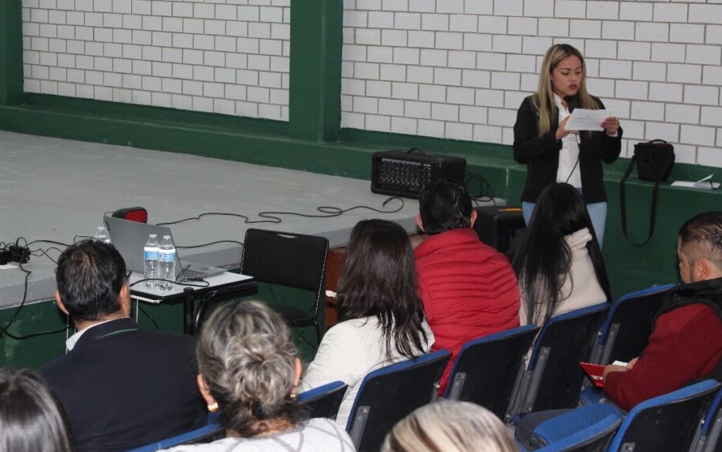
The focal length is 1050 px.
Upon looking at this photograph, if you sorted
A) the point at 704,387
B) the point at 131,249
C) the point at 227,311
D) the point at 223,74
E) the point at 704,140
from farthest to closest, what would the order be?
the point at 223,74 → the point at 704,140 → the point at 131,249 → the point at 704,387 → the point at 227,311

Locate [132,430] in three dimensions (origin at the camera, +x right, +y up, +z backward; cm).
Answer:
(-59, -53, -273)

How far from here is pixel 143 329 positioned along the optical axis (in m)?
2.91

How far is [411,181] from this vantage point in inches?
272

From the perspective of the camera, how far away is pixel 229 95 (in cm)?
892

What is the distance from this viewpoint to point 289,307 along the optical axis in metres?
5.26

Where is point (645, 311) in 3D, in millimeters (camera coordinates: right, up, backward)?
(1144, -344, -4204)

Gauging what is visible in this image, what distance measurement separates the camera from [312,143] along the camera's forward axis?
8.05 meters

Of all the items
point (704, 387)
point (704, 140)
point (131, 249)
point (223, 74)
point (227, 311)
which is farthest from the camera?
point (223, 74)

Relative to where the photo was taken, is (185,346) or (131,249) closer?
(185,346)

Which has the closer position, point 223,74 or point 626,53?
point 626,53

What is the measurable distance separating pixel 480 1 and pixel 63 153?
3.73 meters

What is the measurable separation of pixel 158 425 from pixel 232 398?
800 millimetres

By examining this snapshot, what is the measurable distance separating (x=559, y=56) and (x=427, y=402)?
2.77 meters

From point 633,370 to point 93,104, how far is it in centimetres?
751

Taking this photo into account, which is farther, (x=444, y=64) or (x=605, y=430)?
(x=444, y=64)

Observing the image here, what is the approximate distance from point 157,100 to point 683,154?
4820 mm

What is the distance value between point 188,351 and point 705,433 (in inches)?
60.2

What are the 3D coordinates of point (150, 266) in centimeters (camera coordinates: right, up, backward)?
(-91, -18, -457)

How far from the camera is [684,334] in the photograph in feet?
10.7

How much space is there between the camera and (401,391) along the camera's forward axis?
122 inches

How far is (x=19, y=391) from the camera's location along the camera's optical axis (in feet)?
5.42

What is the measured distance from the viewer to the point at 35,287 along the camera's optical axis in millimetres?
4691
